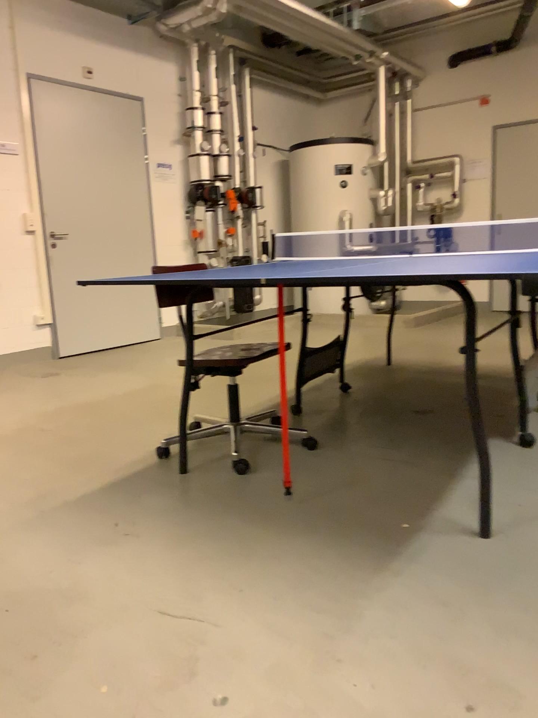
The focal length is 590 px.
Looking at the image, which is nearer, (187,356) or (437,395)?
(187,356)

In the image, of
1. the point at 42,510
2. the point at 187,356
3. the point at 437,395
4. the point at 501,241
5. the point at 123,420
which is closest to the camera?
the point at 42,510

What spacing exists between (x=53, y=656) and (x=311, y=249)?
242cm

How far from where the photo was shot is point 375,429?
2.73 meters

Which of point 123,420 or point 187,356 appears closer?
point 187,356

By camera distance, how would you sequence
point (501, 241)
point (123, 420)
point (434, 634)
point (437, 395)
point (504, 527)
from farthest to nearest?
point (437, 395) → point (123, 420) → point (501, 241) → point (504, 527) → point (434, 634)

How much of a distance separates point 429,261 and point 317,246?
1.72 m

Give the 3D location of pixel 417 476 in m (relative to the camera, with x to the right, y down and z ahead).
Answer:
(0.54, 0.45, 2.13)

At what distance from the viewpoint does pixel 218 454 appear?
8.07ft

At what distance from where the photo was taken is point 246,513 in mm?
1915

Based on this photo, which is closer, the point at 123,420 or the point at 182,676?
the point at 182,676

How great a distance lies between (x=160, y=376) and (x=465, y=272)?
287 cm

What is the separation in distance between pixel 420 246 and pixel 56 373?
8.96 feet

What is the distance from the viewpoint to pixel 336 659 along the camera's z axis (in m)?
1.21

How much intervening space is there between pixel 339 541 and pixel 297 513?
0.22m

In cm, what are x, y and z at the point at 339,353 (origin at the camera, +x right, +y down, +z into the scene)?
(38, 1, 319)

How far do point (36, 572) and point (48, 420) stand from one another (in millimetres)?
1571

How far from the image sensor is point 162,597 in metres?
1.46

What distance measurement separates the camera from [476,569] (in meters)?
1.52

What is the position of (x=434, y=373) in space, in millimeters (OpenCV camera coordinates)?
(1052, 138, 3756)

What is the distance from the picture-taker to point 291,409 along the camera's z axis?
2.98m

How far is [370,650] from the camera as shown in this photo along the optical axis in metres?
1.23

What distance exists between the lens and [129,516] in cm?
193
